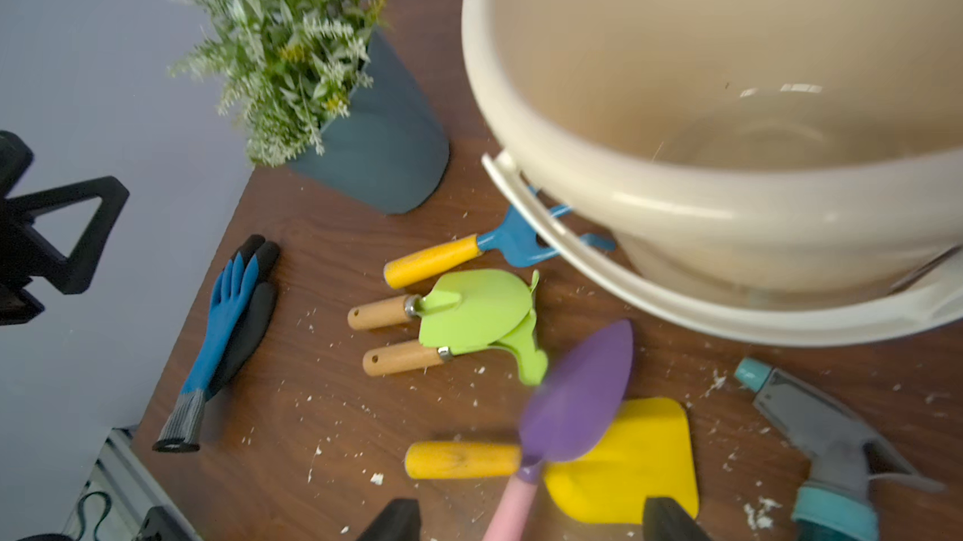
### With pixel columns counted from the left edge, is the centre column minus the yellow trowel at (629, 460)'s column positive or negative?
Negative.

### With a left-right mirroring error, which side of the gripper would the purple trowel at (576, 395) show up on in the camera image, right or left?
Left.

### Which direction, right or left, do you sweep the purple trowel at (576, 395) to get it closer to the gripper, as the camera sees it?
Left.

